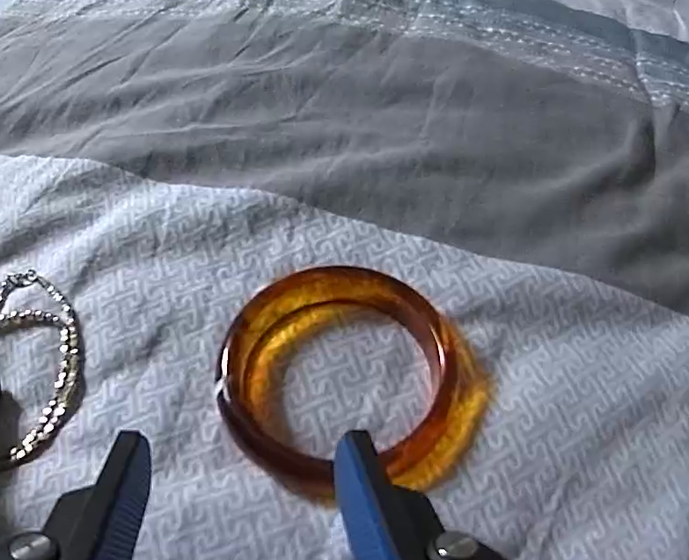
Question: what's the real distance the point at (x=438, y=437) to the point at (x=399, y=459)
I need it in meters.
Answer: 0.015

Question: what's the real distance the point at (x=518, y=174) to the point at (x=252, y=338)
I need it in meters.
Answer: 0.131

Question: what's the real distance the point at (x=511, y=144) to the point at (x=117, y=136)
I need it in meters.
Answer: 0.186

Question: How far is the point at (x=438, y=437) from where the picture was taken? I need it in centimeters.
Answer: 15.4

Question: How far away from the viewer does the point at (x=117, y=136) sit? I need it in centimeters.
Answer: 24.0

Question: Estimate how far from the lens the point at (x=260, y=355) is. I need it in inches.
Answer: 6.7

